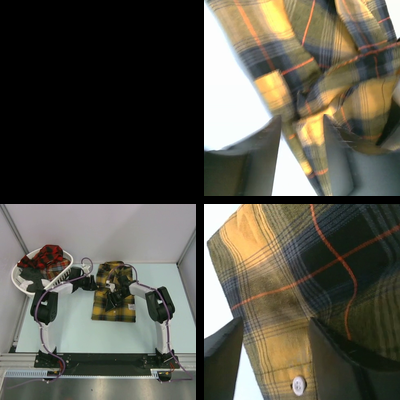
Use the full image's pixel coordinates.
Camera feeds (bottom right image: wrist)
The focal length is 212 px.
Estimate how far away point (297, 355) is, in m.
0.15
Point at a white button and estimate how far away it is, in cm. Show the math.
Location: (298, 384)
Opposite edges: (298, 376), (298, 396)
Apparent size = 396 − 376 = 20 px
Actual size ≈ 1.4 cm
Depth = focal length × actual size / apparent size = 212 × 1.4 / 20 = 14.8 cm
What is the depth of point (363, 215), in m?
0.10
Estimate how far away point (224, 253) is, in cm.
19.5
